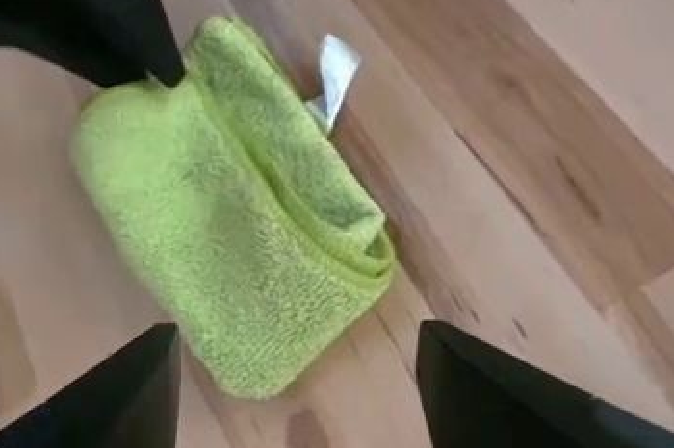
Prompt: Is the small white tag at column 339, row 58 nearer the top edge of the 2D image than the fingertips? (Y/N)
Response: Y

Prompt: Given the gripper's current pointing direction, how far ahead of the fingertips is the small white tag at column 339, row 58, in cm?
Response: ~17.9 cm

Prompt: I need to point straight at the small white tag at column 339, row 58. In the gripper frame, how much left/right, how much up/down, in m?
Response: right by 0.029 m, up by 0.036 m

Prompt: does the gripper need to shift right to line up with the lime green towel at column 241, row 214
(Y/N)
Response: N

